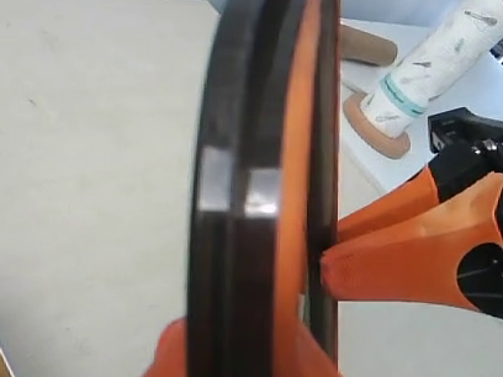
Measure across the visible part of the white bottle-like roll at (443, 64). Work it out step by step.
Real size ~ 7.5 cm
Edges: (421, 42), (457, 78)
Apparent size = sqrt((457 - 421)**2 + (78 - 42)**2) = 51 px
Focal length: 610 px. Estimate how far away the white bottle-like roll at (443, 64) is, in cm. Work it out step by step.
Depth = focal length * real size / apparent size = 610 * 7.5 / 51 = 89.7 cm
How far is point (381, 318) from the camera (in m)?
0.651
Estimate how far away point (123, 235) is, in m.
0.513
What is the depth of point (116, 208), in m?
0.530
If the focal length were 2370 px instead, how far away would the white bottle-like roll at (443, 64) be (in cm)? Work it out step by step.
Depth = focal length * real size / apparent size = 2370 * 7.5 / 51 = 348.5 cm
